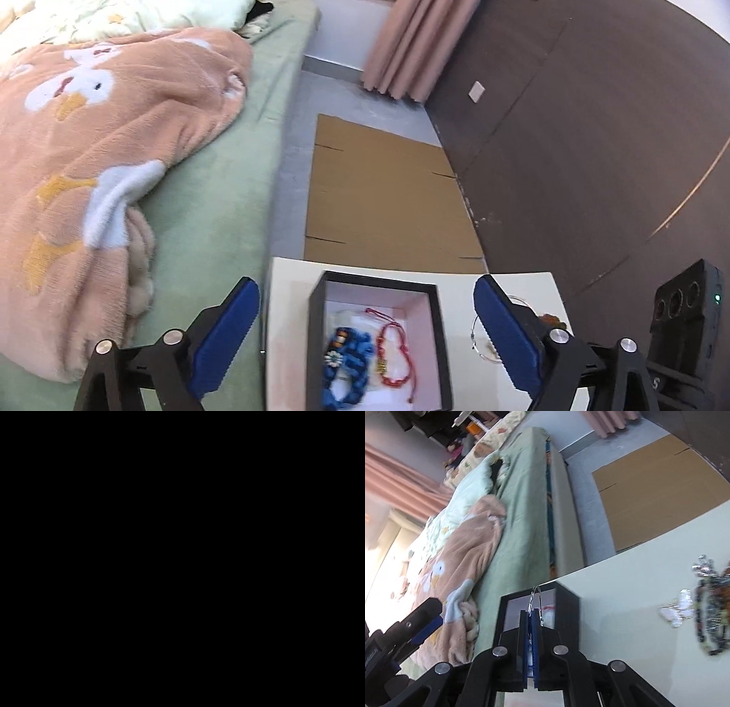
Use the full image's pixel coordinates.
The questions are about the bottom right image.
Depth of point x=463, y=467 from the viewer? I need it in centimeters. 159.7 centimeters
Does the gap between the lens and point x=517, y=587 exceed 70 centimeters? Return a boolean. false
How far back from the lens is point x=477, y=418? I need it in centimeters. 173.6 centimeters
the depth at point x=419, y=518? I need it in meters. 1.989 meters
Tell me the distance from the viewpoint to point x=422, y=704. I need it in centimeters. 4.3 centimeters
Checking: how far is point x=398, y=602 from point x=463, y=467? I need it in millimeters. 1479 millimeters
